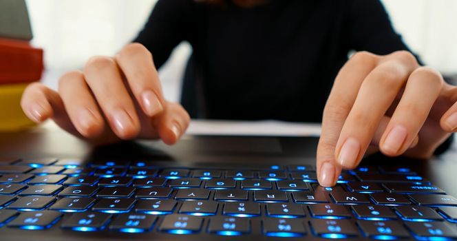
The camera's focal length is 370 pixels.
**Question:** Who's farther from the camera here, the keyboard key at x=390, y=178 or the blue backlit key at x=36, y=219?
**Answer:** keyboard key

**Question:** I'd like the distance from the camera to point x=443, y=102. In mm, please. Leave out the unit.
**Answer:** 222

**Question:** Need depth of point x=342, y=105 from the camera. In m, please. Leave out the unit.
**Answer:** 0.22

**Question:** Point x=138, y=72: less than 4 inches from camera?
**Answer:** no

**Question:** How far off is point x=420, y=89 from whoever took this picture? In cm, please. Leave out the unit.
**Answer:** 20

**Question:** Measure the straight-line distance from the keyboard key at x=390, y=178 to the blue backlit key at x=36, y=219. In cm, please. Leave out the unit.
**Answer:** 16

